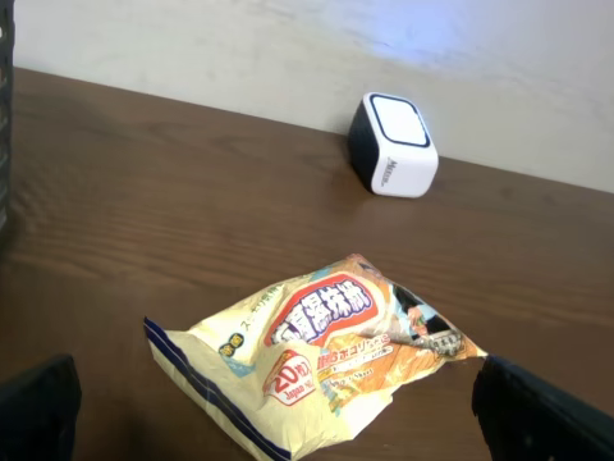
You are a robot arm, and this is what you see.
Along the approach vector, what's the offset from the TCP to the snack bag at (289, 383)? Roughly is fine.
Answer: 10 cm
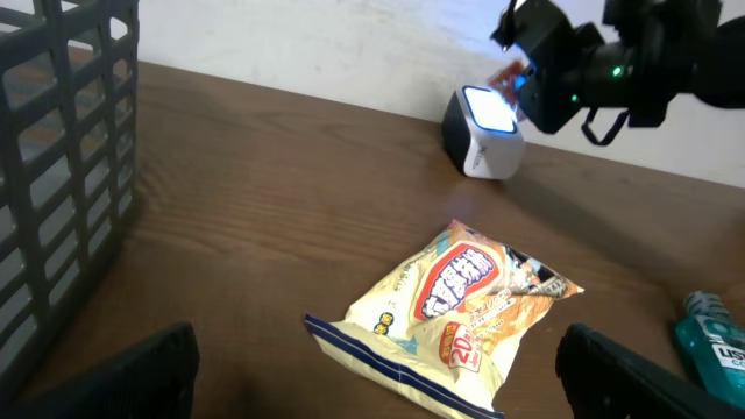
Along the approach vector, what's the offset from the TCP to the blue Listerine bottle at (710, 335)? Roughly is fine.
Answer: 18 cm
